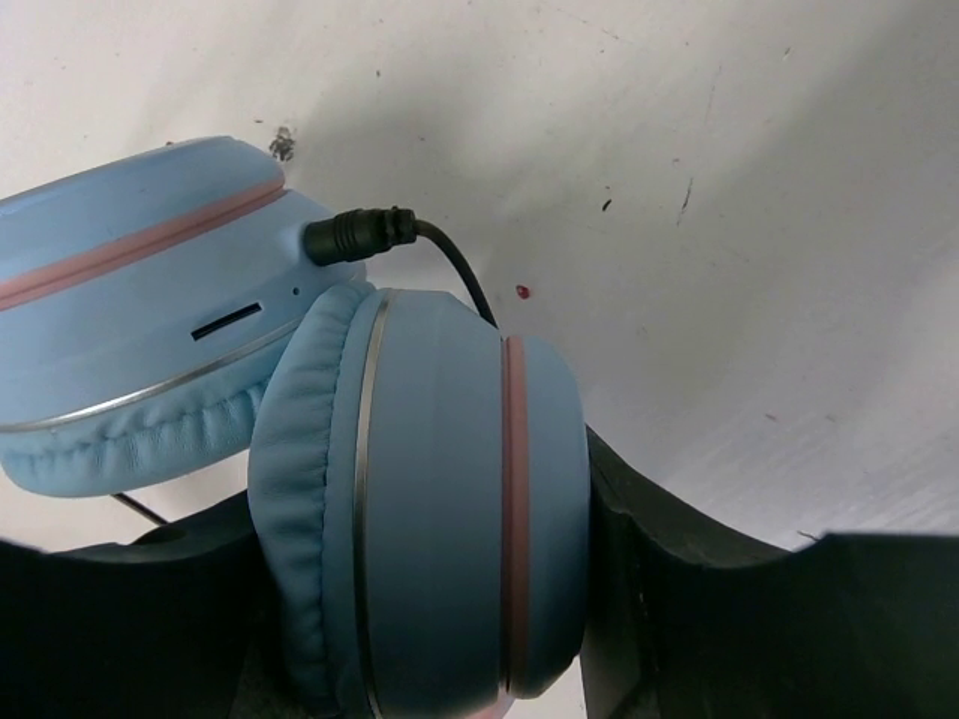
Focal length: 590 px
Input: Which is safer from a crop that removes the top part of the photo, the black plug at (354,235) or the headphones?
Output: the headphones
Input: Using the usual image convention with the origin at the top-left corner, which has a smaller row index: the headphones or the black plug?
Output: the black plug
